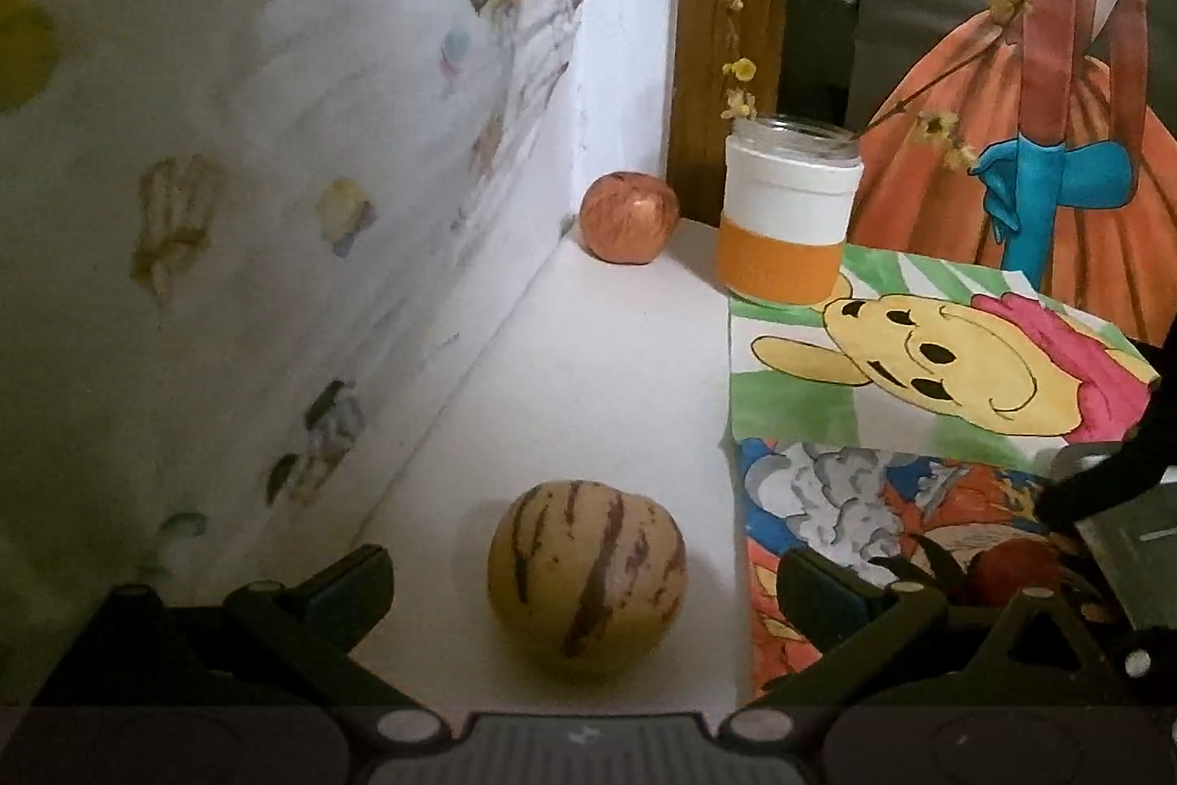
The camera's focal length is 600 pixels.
Going by the picture, should the bear drawing be shifted right or left to make it more off-centre?
Answer: right
Which direction, right or left from the camera's perspective, does the bear drawing travel if someone pushes it directly toward the red apple?
Answer: left
